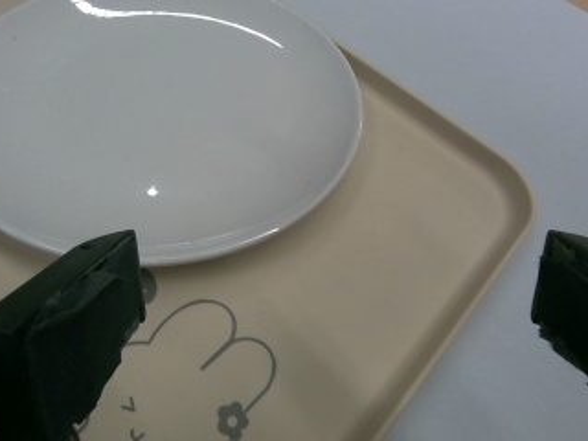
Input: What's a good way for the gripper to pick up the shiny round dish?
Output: Grip its rim gently and keep it level.
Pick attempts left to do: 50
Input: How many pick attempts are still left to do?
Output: 50 pick attempts
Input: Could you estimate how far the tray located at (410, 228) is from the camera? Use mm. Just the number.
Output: 197
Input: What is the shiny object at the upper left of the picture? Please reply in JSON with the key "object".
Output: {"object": "plate"}
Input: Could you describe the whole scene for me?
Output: A glossy, pale grey-white plate sits on a beige tray with rounded corners and a grey line drawing that includes a small flower. The tray rests on a light-coloured surface. Two dark gripper fingers reach in from the left and right edges of the view.
